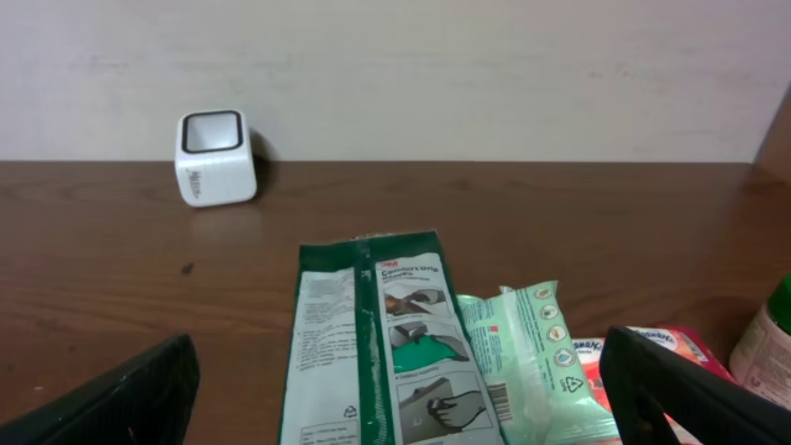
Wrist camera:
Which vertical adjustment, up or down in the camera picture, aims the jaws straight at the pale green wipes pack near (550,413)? down
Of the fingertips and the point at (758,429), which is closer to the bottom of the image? the point at (758,429)
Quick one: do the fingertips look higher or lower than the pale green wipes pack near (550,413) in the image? higher
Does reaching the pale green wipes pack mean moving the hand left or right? right
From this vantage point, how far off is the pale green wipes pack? ~8.8 in
